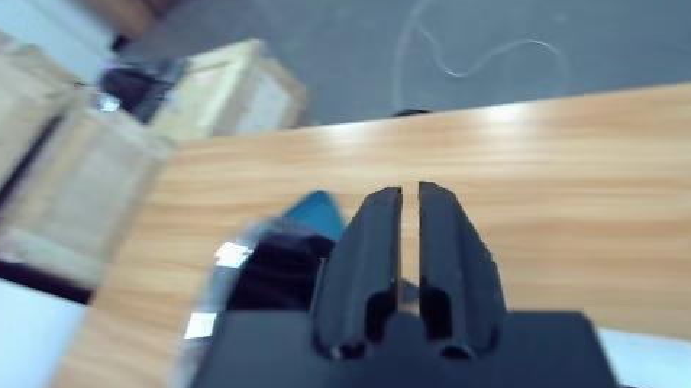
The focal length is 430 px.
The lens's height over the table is 41 cm.
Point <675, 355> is 21 cm above the table.
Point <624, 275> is 0 cm above the table.
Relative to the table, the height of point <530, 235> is 0 cm.
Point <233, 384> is 38 cm above the table.
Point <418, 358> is 36 cm above the table.
